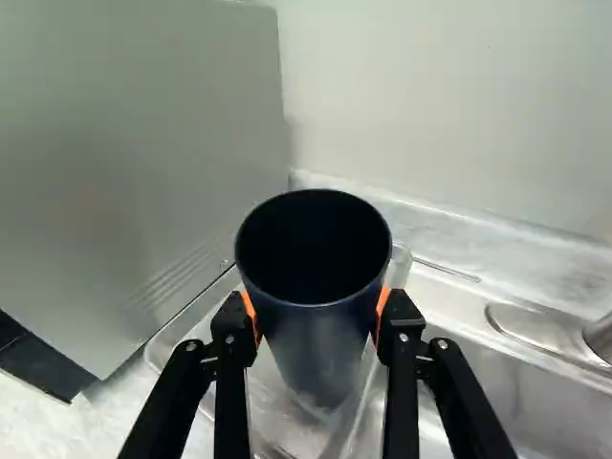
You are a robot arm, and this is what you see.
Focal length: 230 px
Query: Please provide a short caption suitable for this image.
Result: Gripper holding a dark cup near a sink
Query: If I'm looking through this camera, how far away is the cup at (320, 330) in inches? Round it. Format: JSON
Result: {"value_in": 4}
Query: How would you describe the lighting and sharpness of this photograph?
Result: The scene is brightly lit, but the image is somewhat soft, with little fine detail.
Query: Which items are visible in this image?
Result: The image shows a dark cup, a two-fingered black gripper with orange pads, a clear tray, a large grey panel, and part of a metal sink.
